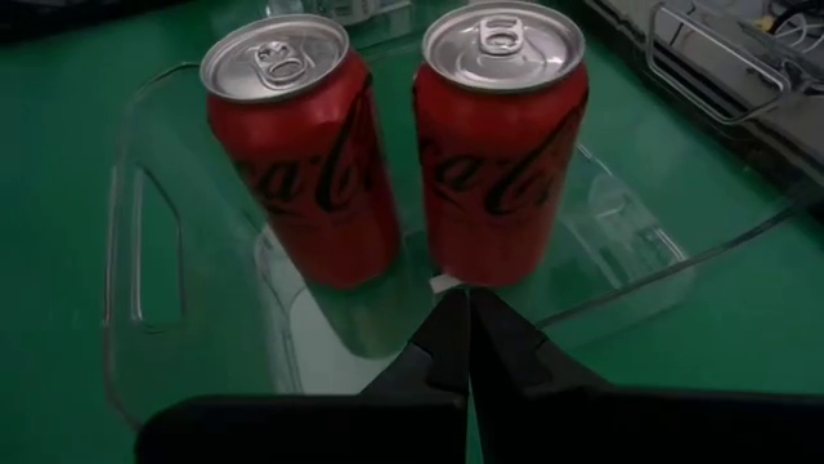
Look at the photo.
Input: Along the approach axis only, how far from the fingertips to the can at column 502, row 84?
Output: 44 mm in the pointing direction.
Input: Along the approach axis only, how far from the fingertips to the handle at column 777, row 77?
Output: 218 mm in the pointing direction.
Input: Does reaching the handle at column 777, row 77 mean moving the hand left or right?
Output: I'm going with right.
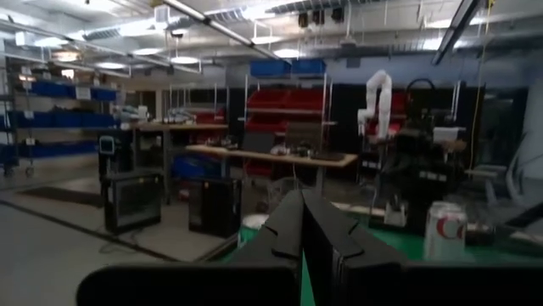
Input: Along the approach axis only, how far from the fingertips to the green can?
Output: 253 mm in the pointing direction.
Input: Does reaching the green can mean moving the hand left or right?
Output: I'm going with left.
